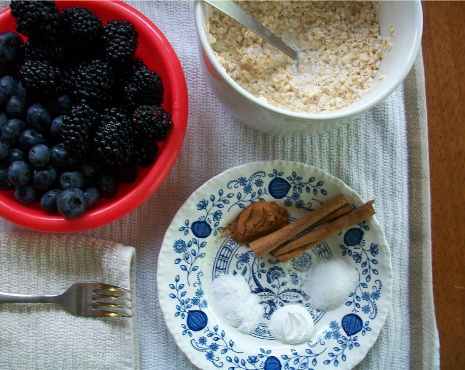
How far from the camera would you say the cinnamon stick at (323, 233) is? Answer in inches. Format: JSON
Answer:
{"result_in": 18.2}
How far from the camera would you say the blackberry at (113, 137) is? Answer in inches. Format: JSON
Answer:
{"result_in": 16.1}
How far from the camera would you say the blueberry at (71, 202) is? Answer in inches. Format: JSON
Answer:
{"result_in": 16.4}
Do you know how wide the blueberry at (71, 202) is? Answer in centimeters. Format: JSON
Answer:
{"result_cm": 1.8}
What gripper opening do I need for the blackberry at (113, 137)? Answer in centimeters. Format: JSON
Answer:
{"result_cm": 2.2}
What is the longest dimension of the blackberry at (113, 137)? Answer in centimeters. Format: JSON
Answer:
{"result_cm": 3.4}
